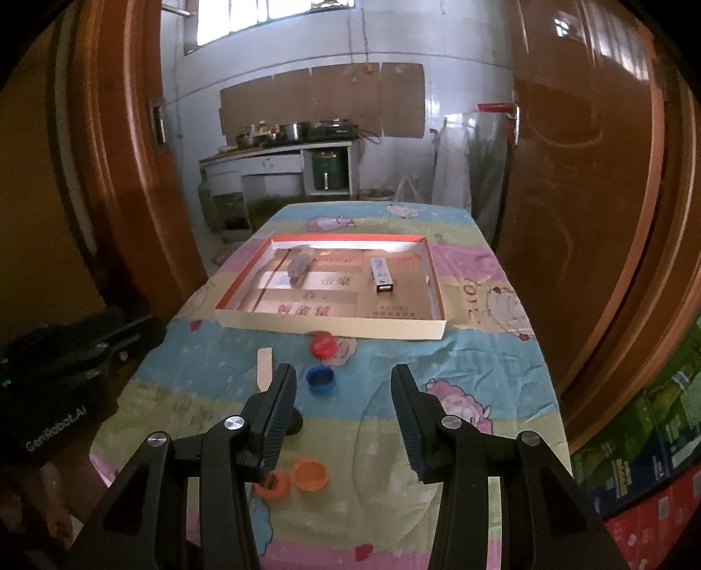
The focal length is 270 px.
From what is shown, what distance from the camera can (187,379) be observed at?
0.936ft

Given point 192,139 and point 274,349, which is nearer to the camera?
point 274,349

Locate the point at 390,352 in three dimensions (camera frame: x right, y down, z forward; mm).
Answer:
(53, 61, 310)

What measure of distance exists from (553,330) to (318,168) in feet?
5.702

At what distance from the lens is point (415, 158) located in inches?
76.64

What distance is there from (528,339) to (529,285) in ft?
2.096

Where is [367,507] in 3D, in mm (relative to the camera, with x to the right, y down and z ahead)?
(19, 170, 174)

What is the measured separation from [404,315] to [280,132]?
6.075 feet

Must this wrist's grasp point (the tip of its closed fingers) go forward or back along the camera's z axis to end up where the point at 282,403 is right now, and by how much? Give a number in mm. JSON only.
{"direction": "back", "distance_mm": 34}

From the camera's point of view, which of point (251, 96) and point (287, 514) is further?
point (251, 96)

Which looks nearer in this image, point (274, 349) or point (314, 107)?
point (274, 349)

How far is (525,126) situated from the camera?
702 millimetres

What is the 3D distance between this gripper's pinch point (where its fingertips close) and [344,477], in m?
0.136

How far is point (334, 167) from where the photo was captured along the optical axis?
1.745m

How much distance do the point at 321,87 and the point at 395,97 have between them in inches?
24.02

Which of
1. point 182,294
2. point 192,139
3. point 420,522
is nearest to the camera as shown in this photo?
point 420,522

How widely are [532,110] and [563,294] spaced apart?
669 millimetres

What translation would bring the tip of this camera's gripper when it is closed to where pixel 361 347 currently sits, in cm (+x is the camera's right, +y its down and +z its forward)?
(1.9, 1.9, 18.9)

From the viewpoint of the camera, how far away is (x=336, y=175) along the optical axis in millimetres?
1776

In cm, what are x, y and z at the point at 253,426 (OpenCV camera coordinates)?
(-2.9, 4.0, 7.6)

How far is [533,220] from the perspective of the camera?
74.9 centimetres

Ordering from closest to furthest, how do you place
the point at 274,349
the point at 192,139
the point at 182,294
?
the point at 274,349 < the point at 182,294 < the point at 192,139

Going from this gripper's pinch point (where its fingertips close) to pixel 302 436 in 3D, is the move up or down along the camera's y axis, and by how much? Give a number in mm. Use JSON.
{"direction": "down", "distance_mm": 92}

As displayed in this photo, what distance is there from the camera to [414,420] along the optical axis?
0.267ft

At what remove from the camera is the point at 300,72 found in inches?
64.15

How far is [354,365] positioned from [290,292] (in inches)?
6.74

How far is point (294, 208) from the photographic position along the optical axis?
0.757 m
